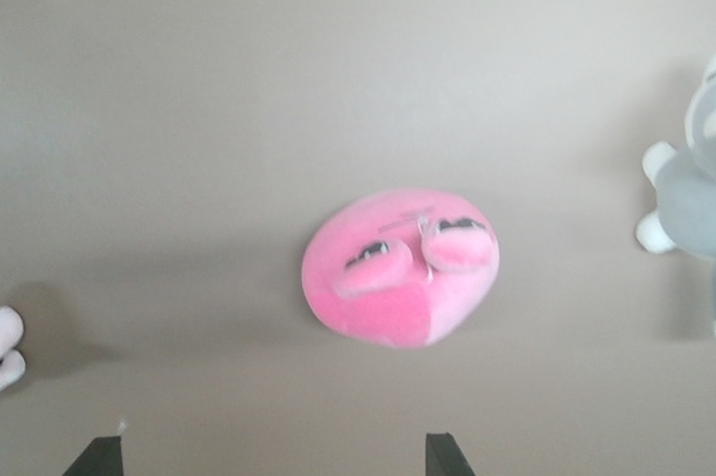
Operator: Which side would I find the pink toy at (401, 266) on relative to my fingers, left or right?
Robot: I'd say right.
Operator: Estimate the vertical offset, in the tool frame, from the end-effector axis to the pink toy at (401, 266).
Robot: Should be 0.028 m up.
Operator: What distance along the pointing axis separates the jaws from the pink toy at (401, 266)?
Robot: 0.220 m.
